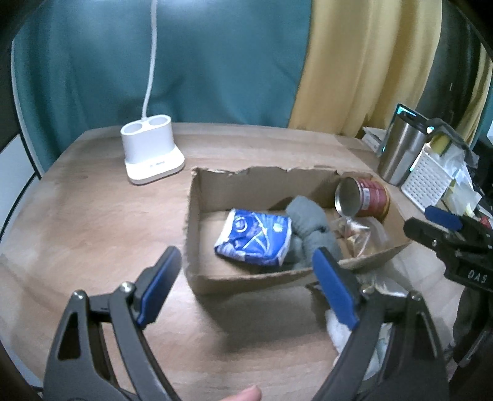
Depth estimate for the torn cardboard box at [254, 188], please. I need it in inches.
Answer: 8.9 in
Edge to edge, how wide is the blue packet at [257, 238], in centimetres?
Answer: 7.2 cm
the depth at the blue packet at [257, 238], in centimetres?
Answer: 18.5 cm
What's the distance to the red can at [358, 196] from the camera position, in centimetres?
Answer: 19.8 cm
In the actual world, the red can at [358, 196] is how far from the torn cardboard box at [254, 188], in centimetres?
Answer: 12.8 cm
